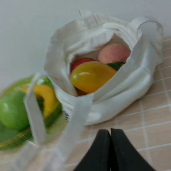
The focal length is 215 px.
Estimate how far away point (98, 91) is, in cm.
34.5
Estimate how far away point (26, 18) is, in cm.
56.7
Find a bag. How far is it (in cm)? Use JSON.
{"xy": [129, 83], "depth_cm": 35.8}
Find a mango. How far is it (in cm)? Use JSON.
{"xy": [91, 76], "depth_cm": 38.4}
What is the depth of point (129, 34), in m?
0.423
